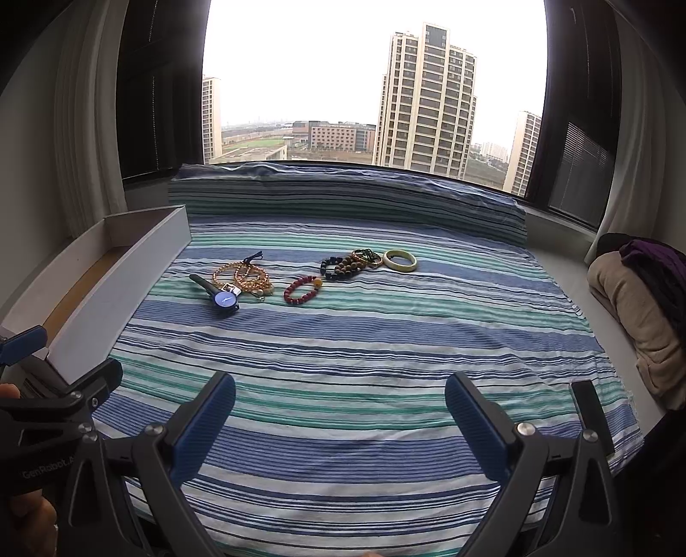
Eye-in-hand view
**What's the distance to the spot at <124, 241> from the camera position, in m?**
0.533 m

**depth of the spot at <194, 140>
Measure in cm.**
68.8 cm

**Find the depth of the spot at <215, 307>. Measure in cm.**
39.5 cm

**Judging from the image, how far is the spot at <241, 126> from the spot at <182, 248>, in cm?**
48.2 cm

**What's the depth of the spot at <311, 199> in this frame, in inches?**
27.9 in

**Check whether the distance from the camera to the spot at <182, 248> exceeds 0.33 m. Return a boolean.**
true

